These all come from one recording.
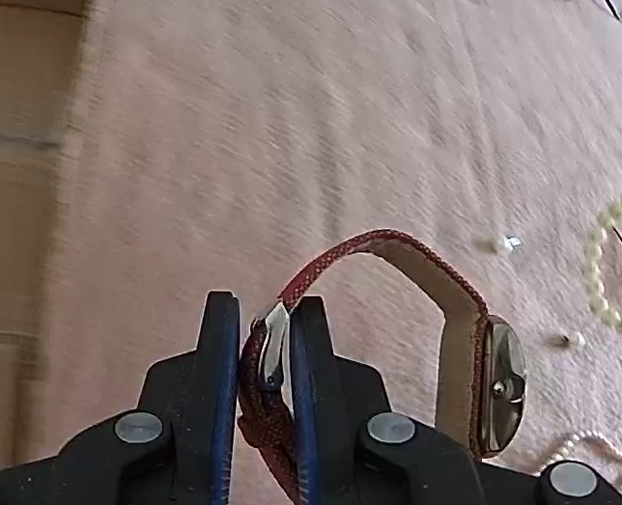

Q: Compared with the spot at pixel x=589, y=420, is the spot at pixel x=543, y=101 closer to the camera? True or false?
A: false
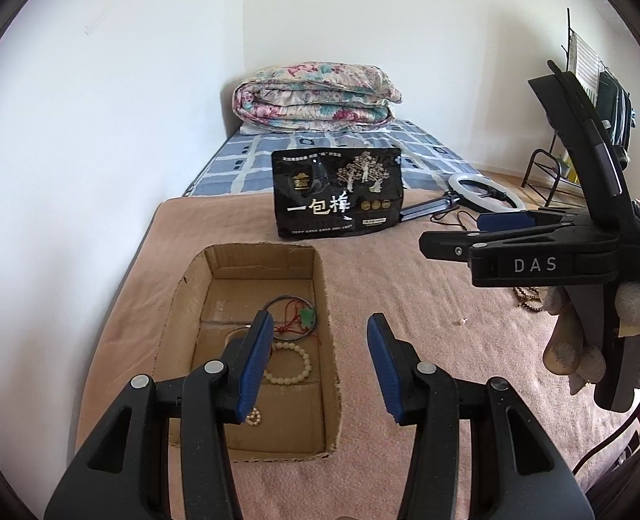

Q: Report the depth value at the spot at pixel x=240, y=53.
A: 1.014 meters
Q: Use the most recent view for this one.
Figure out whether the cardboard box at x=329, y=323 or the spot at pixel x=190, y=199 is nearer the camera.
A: the cardboard box at x=329, y=323
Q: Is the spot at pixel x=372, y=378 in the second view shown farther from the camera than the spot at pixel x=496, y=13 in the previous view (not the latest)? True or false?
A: false
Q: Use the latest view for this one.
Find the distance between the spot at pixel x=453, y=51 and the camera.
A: 1.087 meters
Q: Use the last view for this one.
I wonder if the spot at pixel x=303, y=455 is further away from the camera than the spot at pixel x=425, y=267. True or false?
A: false
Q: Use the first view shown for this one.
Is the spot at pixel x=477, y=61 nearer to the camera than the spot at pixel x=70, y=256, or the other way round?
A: the spot at pixel x=70, y=256
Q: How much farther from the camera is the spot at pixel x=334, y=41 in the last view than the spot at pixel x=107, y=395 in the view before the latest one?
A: 0.885 meters
